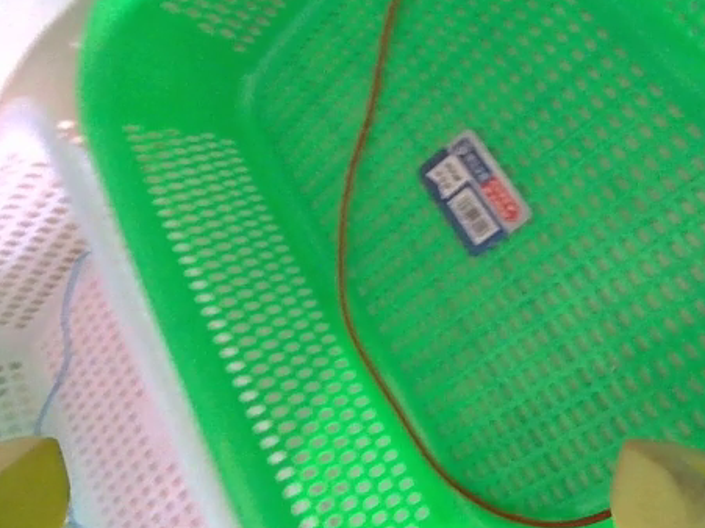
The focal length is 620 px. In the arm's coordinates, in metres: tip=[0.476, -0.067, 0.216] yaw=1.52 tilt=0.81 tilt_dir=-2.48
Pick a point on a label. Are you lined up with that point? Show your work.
Label: pixel (465, 180)
Where the gripper would land if it went straight down: (606, 375)
Gap right in the picture ≈ -0.059 m
Gap up in the picture ≈ 0.089 m
Picture right, in the arm's axes = (cos(yaw), sin(yaw)) = (cos(1.52), sin(1.52)) = (0.051, 0.999)
Picture up, in the arm's axes = (-sin(yaw), cos(yaw)) = (-0.999, 0.051)
Move = gap right · picture right + gap up · picture up = -0.059 · (0.051, 0.999) + 0.089 · (-0.999, 0.051) = (-0.092, -0.054) m
Target = tip + move = (0.476, -0.067) + (-0.092, -0.054) = (0.384, -0.121) m
Distance to move = √((-0.092)² + (-0.054)²) = 0.107 m
Lined up (within 0.02 m)? 0.107 ≥ 0.02, so no
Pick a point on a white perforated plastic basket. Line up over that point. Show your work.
White perforated plastic basket: pixel (2, 283)
Where the gripper would land if it went straight down: (606, 375)
Gap right in the picture ≈ -0.402 m
Gap up in the picture ≈ 0.048 m
Picture right, in the arm's axes = (cos(yaw), sin(yaw)) = (cos(1.52), sin(1.52)) = (0.051, 0.999)
Picture up, in the arm's axes = (-sin(yaw), cos(yaw)) = (-0.999, 0.051)
Move = gap right · picture right + gap up · picture up = -0.402 · (0.051, 0.999) + 0.048 · (-0.999, 0.051) = (-0.068, -0.399) m
Target = tip + move = (0.476, -0.067) + (-0.068, -0.399) = (0.408, -0.466) m
Distance to move = √((-0.068)² + (-0.399)²) = 0.405 m
Lined up before moving (within 0.02 m)? 0.405 ≥ 0.02, so no
